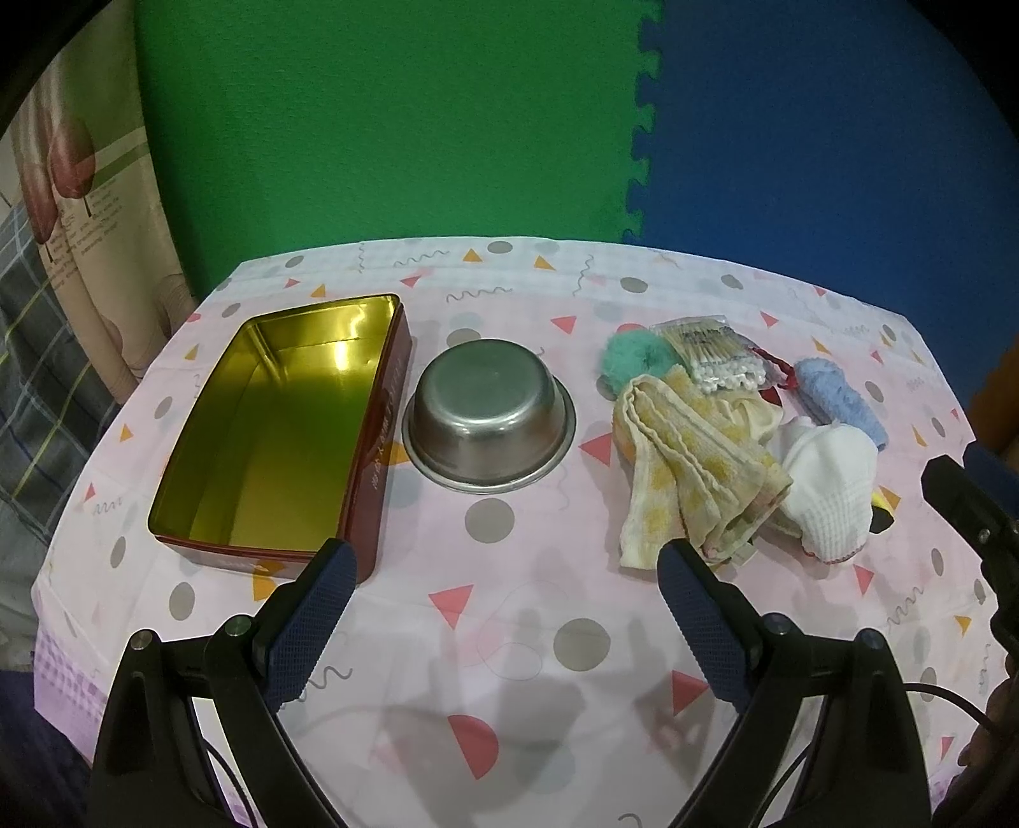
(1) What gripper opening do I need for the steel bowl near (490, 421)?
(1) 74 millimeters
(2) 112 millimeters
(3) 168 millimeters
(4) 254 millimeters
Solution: 2
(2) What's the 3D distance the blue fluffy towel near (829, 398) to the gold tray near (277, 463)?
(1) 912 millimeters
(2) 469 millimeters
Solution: 2
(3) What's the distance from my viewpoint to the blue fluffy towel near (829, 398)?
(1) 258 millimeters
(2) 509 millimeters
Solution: 1
